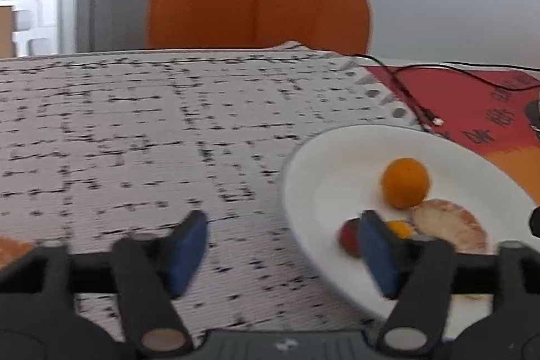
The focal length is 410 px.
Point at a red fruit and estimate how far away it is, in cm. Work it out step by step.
Pixel: (343, 232)
Edge pixels: (348, 220), (349, 255)
Size in pixels = √((349 - 348)² + (255 - 220)²) = 35 px
True size ≈ 2.2 cm
Distance = focal length × true size / size in pixels = 410 × 2.2 / 35 = 25.8 cm
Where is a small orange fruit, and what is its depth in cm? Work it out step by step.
Pixel: (404, 180)
Edge pixels: (399, 158), (411, 206)
Size in pixels = √((411 - 399)² + (206 - 158)²) = 49 px
True size ≈ 3.7 cm
Distance = focal length × true size / size in pixels = 410 × 3.7 / 49 = 31.0 cm
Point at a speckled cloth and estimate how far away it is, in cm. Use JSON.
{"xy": [84, 149], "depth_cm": 29.2}
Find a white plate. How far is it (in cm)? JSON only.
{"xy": [330, 177], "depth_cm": 29.3}
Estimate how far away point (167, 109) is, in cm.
36.6
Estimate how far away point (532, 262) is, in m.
0.080
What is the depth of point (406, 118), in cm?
43.2
